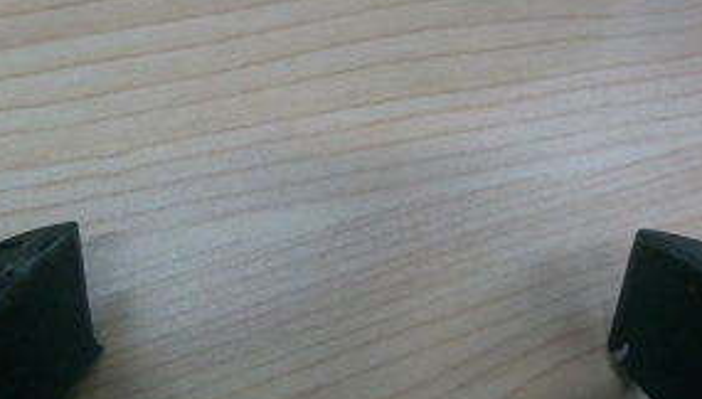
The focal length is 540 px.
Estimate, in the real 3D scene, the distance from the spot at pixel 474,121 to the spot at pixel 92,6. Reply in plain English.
Close to 9.7 cm.

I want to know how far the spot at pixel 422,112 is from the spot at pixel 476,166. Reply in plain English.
About 1.7 cm, straight-line.

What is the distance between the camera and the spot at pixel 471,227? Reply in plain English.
I'd estimate 11.1 cm.

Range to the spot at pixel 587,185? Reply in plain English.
11.8 cm or so.

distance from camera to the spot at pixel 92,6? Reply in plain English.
That's 12.9 cm.

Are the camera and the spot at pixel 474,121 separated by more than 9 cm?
Yes.

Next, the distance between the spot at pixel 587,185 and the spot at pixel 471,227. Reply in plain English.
I'd say 2.8 cm.

